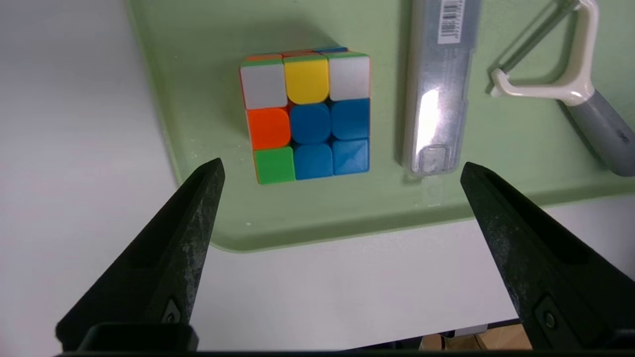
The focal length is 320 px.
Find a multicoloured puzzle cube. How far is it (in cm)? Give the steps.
Position in the image: (307, 85)
Edge pixels: (247, 121), (369, 106)
Apparent size = √((369 - 247)² + (121 - 106)²) = 123 px
Actual size ≈ 5.4 cm
Depth = focal length · actual size / apparent size = 320 · 5.4 / 123 = 14.0 cm
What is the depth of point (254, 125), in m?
0.140
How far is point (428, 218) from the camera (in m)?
0.239
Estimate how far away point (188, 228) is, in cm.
8.5
